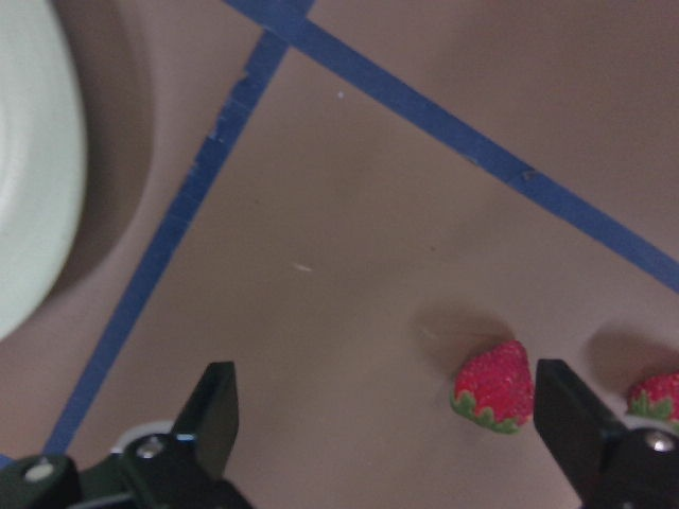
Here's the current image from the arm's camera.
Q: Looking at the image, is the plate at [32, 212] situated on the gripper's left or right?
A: left
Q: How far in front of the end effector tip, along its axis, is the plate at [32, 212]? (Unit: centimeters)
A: 2.3
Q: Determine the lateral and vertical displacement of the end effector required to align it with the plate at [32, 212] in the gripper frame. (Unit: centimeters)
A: 12.3 left, then 4.9 up
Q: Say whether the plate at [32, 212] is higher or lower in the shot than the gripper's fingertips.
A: higher
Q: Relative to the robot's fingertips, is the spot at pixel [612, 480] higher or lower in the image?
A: lower
